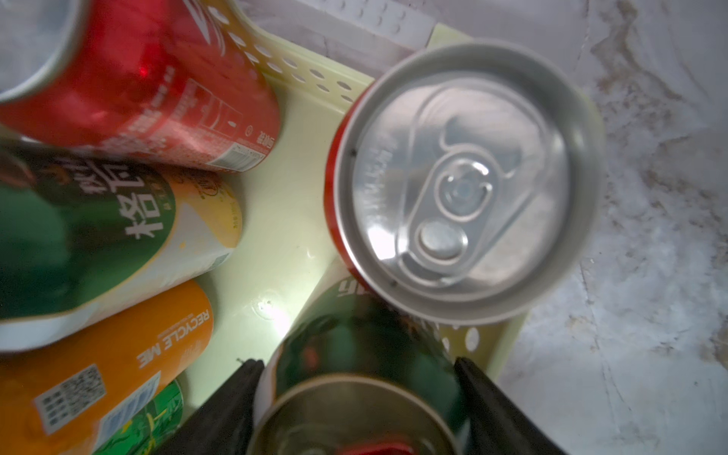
If this photo were rotated 180 degrees, which would then sit nearer the top edge, the orange can located at (77,386) or the red can located at (142,86)?
[1] the orange can
[2] the red can
[1]

Would the orange can located at (77,386) be right of centre in a horizontally flipped copy of this image?
[1] no
[2] yes
[2]

If fog creeps into the image from the top edge, which of the red can located at (142,86) or the orange can located at (77,386) is swallowed first?
[1] the red can
[2] the orange can
[1]

